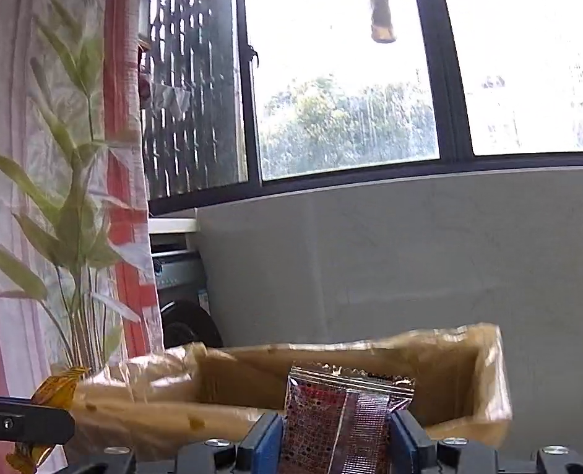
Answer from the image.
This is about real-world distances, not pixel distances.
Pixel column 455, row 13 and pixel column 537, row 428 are 1504mm apart.
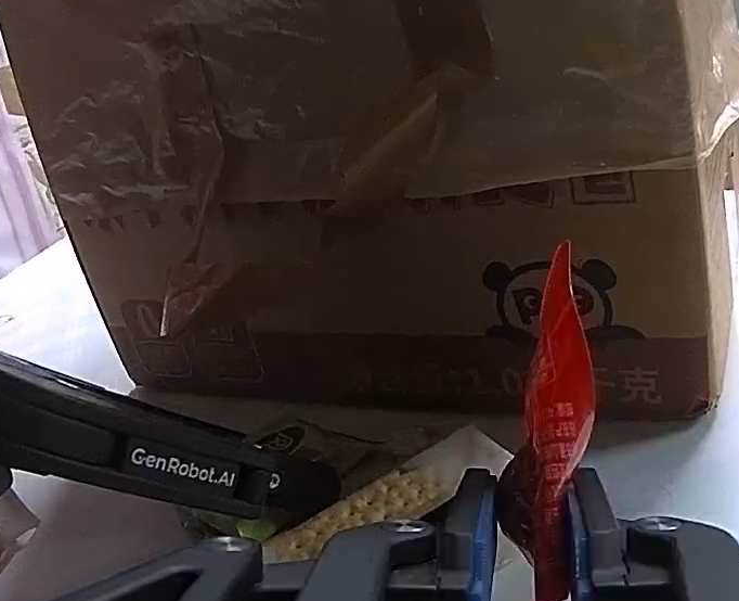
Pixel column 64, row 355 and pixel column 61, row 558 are 208mm apart.
